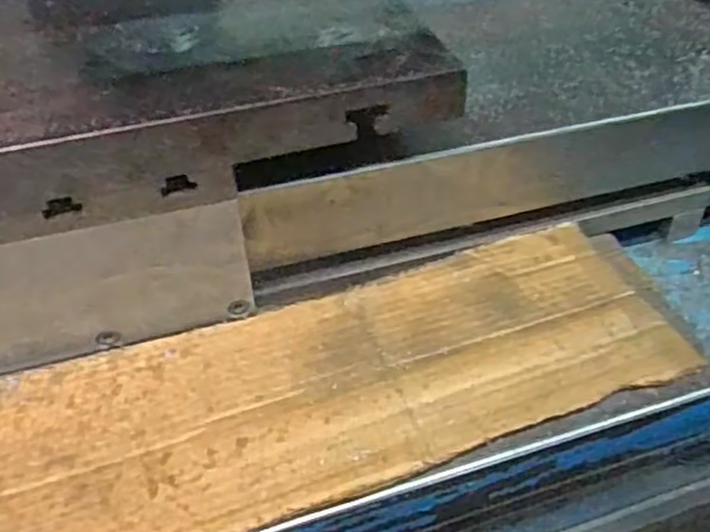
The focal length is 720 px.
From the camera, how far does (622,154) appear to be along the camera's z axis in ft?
1.711

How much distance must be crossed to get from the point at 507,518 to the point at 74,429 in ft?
0.862

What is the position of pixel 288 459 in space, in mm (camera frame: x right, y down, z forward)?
(-35, 103, 396)

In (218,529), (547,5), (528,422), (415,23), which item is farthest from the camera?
(547,5)

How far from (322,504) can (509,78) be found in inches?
13.00

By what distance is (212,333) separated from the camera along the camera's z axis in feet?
1.518

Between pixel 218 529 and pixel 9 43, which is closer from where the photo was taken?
pixel 218 529

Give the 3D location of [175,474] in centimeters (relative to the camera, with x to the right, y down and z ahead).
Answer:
(-9.4, 10.9, 39.3)

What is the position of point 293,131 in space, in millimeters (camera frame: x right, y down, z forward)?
(-34, -74, 394)

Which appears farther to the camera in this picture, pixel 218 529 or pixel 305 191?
pixel 305 191

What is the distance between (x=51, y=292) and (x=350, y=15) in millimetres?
247

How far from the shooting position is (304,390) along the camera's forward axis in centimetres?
42.9

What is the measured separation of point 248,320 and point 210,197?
0.316ft

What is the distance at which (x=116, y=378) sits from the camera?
43.8 cm

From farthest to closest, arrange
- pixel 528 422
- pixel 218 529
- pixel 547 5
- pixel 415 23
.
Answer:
pixel 547 5, pixel 415 23, pixel 528 422, pixel 218 529

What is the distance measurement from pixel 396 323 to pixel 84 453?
7.69 inches

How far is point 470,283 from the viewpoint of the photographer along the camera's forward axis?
1.640 feet

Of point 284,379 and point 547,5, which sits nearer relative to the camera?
point 284,379

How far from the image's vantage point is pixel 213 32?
44.1cm

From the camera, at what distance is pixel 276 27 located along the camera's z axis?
1.454ft

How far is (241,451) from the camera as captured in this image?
1.316ft

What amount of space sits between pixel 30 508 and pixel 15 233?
14.0cm

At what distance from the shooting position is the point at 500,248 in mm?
525
